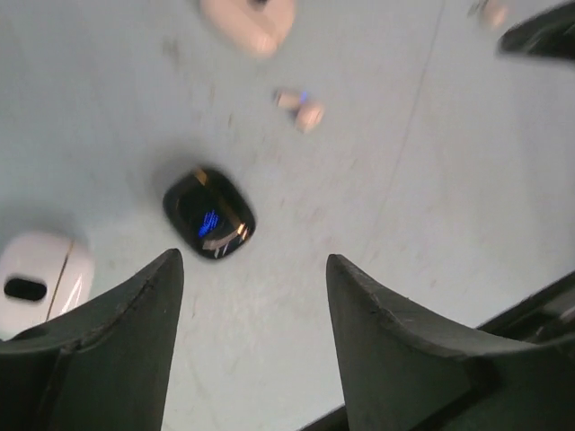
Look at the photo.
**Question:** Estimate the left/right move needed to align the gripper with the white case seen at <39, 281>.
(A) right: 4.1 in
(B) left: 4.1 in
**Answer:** B

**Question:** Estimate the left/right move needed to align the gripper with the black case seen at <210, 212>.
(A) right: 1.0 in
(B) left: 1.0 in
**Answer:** B

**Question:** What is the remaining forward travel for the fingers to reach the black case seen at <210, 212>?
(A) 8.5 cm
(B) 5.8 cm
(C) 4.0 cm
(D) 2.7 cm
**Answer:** B

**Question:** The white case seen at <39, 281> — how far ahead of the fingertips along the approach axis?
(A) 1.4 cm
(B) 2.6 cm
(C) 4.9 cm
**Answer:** A

